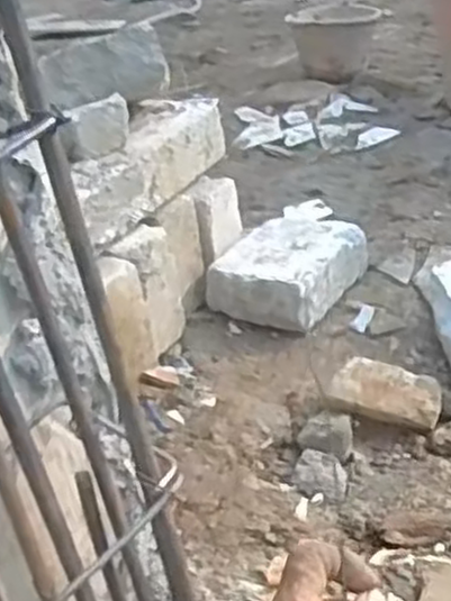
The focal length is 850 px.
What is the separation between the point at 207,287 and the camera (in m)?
1.492

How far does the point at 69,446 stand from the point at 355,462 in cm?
72.2

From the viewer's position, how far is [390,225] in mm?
1724

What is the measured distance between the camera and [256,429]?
1.253 metres

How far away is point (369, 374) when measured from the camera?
4.126 ft

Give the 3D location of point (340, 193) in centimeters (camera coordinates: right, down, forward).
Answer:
(26.1, -24.3, 190.3)

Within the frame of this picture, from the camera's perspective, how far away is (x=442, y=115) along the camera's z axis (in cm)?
225.8

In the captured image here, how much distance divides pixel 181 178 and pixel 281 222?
0.827ft

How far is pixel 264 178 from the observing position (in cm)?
204.6

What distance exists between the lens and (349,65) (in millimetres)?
2556

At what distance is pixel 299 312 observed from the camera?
1397 millimetres

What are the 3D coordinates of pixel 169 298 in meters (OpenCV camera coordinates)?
(-0.090, -0.005, 1.396)

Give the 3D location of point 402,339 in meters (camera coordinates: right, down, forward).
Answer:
(0.295, 0.065, 1.402)

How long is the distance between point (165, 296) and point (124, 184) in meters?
0.190

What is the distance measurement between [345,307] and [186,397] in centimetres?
35.2

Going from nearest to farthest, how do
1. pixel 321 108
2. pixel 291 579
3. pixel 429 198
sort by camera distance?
pixel 291 579 < pixel 429 198 < pixel 321 108

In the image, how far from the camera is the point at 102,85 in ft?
4.607

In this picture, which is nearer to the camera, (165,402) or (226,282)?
(165,402)

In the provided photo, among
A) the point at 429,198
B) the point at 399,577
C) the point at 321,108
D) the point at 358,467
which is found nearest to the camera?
the point at 399,577

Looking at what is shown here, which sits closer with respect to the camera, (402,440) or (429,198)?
(402,440)

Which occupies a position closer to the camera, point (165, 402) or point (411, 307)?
point (165, 402)

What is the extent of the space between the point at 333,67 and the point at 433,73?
352 millimetres

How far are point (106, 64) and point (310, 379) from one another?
0.621 meters
